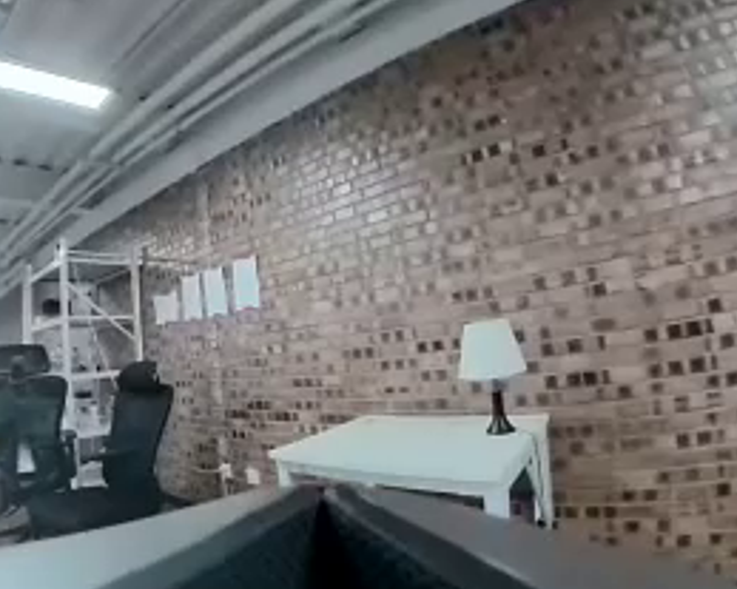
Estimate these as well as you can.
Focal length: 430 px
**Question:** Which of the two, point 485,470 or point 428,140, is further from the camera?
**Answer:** Point 428,140.

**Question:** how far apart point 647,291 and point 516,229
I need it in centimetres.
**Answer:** 49 centimetres.

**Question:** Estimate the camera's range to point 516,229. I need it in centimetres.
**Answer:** 153 centimetres.

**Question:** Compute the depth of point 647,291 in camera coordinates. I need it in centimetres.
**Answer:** 129 centimetres.

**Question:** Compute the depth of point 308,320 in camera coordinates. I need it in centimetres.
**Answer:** 205 centimetres.

